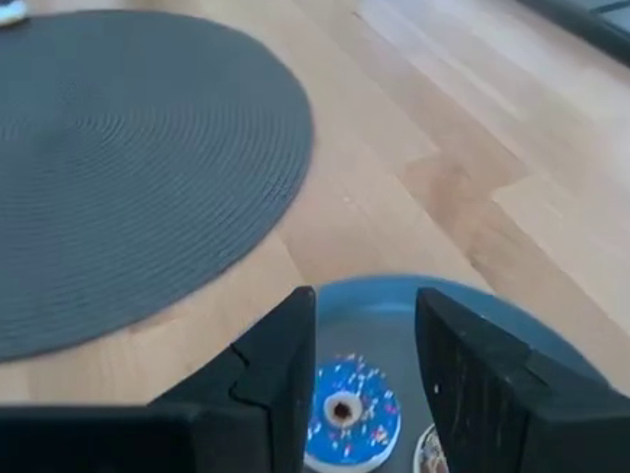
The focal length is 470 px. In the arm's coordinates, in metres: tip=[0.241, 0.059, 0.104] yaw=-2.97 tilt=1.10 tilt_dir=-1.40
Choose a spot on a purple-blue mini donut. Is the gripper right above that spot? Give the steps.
Purple-blue mini donut: at (346, 412)
Going straight down, the gripper lands at: (356, 451)
Offset right in the picture: about -0.004 m
Offset up in the picture: about 0.016 m
Picture right, in the arm's axes = (cos(yaw), sin(yaw)) = (cos(-2.97), sin(-2.97)) = (-0.985, -0.171)
Picture up, in the arm's axes = (-sin(yaw), cos(yaw)) = (0.171, -0.985)
Move = offset right * picture right + offset up * picture up = -0.004 * (-0.985, -0.171) + 0.016 * (0.171, -0.985) = (0.007, -0.015) m
New position = tip + move = (0.241, 0.059) + (0.007, -0.015) = (0.248, 0.044) m
Length of the move = sqrt(0.007^2 + (-0.015)^2) = 0.017 m
Lined up (within 0.02 m)? 0.017 < 0.02, so yes
